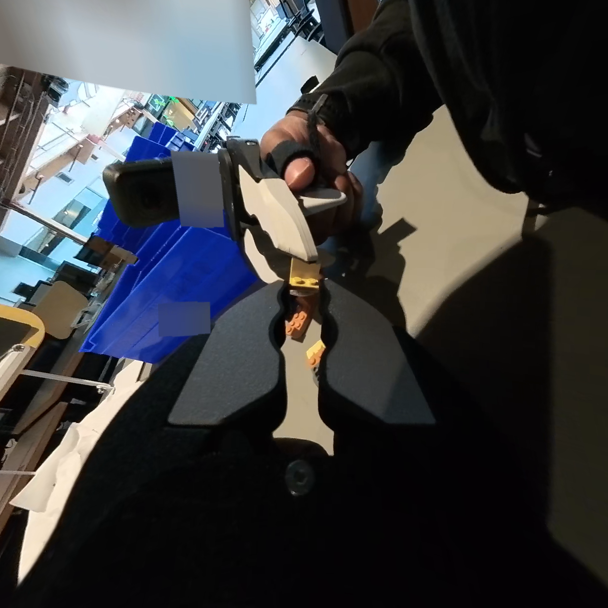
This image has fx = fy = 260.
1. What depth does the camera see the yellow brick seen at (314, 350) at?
187 mm
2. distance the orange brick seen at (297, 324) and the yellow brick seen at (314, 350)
40 mm
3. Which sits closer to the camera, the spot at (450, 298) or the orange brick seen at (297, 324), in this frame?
the spot at (450, 298)
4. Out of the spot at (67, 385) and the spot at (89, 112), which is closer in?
the spot at (67, 385)
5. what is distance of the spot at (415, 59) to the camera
238 mm
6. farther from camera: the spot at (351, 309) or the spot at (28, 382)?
the spot at (28, 382)
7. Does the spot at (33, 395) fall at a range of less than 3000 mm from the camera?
yes
